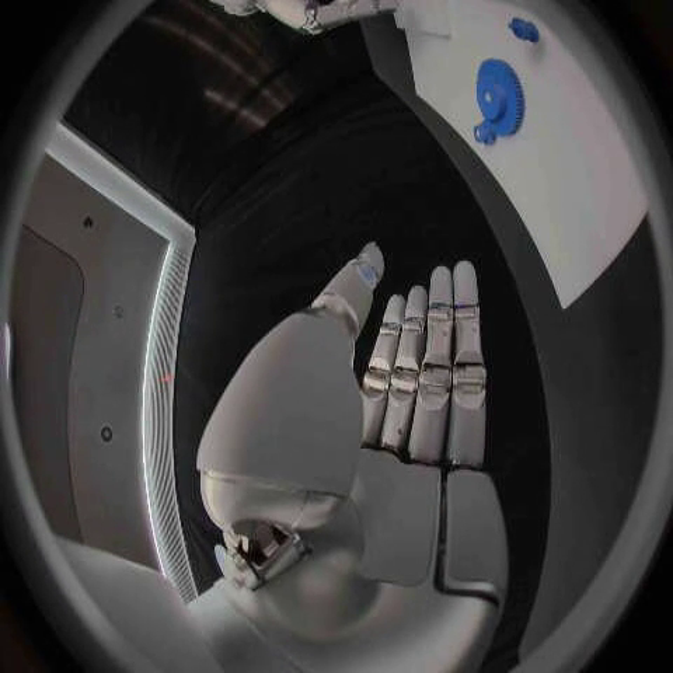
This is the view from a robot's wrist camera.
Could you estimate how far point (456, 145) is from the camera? ~20.8 cm
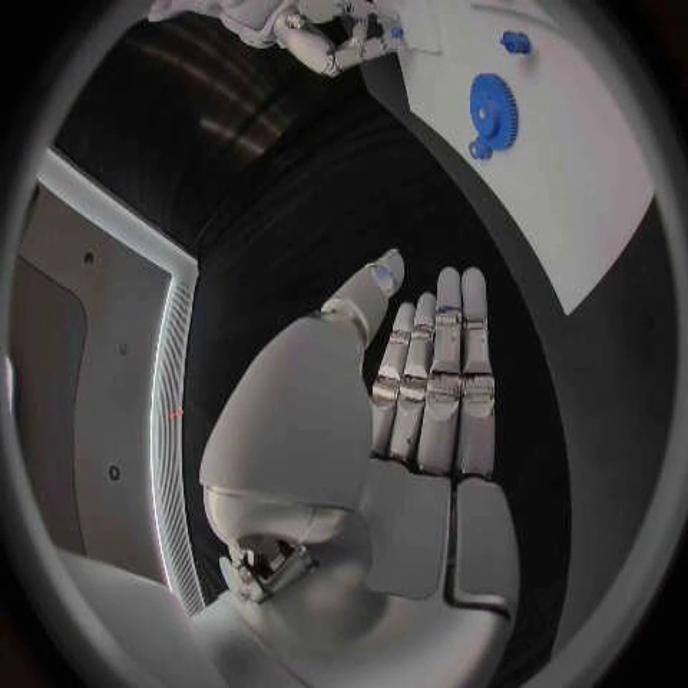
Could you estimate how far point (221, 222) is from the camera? ~158.3 cm
